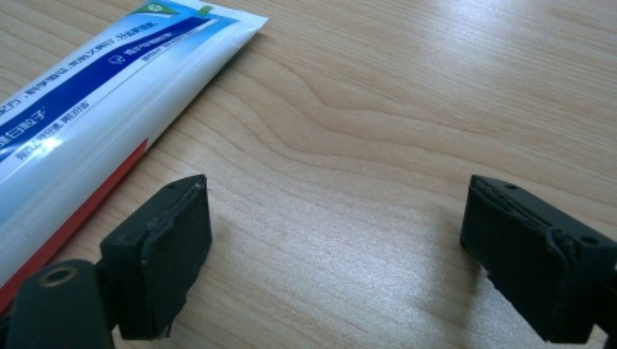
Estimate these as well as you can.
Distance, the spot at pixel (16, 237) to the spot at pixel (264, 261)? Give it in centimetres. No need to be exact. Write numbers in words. Seven centimetres.
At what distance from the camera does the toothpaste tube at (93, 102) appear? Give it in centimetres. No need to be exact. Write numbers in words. Ten centimetres.
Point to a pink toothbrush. No pink toothbrush in this image.
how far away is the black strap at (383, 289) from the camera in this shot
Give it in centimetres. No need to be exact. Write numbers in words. Can't see any black strap.
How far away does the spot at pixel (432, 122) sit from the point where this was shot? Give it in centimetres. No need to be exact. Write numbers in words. Thirteen centimetres.
